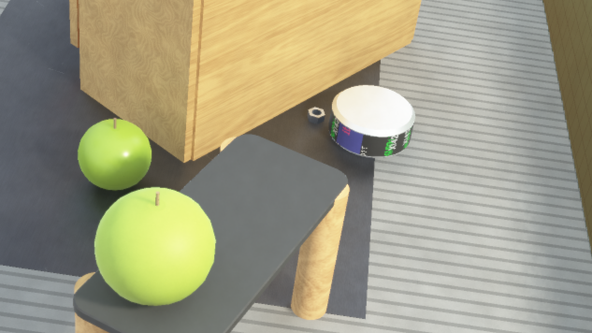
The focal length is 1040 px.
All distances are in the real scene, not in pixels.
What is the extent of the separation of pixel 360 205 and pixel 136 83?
0.244 metres

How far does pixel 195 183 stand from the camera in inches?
30.51

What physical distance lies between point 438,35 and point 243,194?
546mm

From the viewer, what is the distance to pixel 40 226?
2.989 ft

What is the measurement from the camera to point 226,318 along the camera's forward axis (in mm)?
674

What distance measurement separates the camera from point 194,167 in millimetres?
998

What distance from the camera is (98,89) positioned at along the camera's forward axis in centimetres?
105.2

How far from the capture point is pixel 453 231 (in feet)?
3.180

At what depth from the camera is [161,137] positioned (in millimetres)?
1011

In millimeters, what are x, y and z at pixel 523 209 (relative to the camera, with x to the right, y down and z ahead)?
(220, 42, 1006)

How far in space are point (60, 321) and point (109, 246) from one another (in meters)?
0.218

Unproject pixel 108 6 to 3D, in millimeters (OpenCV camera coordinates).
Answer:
(-176, -150, 981)

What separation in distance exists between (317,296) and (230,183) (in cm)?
13.2

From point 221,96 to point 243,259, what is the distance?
300 mm

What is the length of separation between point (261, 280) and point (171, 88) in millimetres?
314

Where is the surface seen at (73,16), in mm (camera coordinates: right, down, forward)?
(-229, -155, 1079)

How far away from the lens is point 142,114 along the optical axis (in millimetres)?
1016

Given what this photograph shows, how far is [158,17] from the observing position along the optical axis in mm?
935
